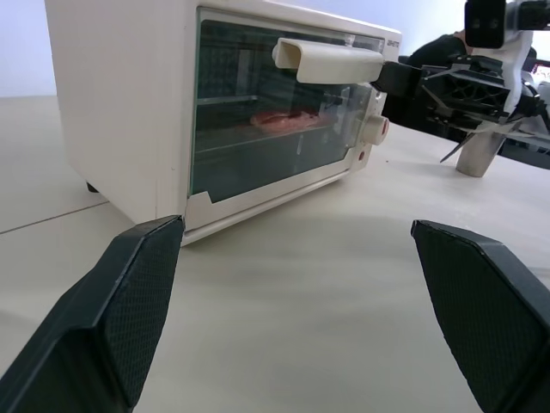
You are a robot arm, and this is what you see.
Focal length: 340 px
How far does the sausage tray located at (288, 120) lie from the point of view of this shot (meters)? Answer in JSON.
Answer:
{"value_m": 0.307}
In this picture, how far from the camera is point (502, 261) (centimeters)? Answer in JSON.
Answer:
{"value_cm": 6.9}
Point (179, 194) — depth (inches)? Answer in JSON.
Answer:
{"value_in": 8.3}
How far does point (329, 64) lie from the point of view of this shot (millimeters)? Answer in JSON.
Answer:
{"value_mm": 241}
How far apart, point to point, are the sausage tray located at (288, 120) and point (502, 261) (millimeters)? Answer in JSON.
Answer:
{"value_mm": 257}
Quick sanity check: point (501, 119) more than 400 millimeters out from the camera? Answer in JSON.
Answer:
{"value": false}
